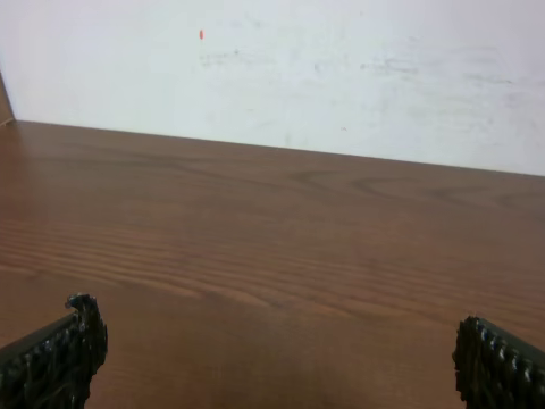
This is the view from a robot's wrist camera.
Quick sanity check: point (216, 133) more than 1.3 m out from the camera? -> no
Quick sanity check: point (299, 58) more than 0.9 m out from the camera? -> no
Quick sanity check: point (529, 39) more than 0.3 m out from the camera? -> yes
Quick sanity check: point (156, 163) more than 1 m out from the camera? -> no
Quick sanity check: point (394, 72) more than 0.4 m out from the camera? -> yes
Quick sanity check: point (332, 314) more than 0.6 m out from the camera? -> no
